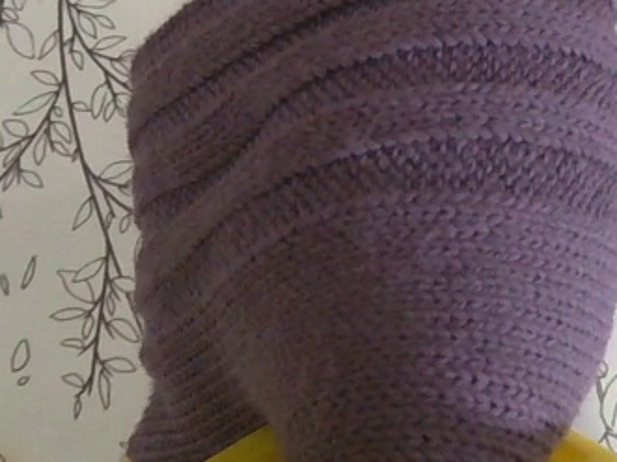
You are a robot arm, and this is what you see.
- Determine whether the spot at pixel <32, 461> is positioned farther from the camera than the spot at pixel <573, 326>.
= Yes
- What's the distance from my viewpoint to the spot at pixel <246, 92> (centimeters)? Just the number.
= 8.2
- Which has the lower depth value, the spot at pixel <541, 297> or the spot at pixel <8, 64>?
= spot at pixel <541, 297>
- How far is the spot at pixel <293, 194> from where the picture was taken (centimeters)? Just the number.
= 7.3
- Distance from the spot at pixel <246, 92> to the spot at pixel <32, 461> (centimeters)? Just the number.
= 7.7
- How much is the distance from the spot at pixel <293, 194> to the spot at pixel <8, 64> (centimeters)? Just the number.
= 9.2
